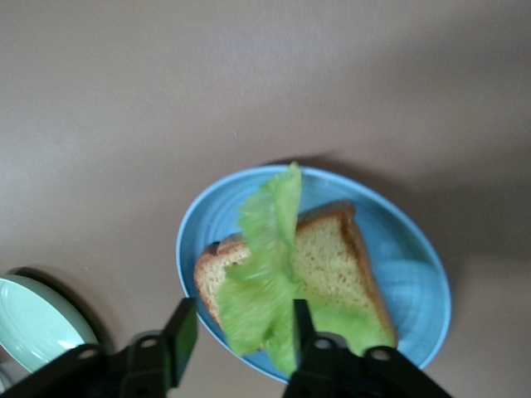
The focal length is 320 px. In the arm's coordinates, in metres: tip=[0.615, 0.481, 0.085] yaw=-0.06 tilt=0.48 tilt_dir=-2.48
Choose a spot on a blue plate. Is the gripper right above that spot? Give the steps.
Blue plate: at (408, 269)
Spot straight below the gripper: (281, 256)
Offset right in the picture ≈ 0.079 m
Offset up in the picture ≈ -0.003 m
Picture right, in the arm's axes = (cos(yaw), sin(yaw)) = (cos(-0.06), sin(-0.06)) = (0.998, -0.060)
Picture up, in the arm's axes = (-sin(yaw), cos(yaw)) = (0.060, 0.998)
Move = offset right × picture right + offset up × picture up = 0.079 × (0.998, -0.060) + (-0.003) × (0.060, 0.998) = (0.079, -0.008) m
New position = tip + move = (0.615, 0.481) + (0.079, -0.008) = (0.694, 0.473) m
Distance to move = √(0.079² + (-0.008)²) = 0.079 m
Lined up (within 0.02 m)? 0.079 ≥ 0.02, so no
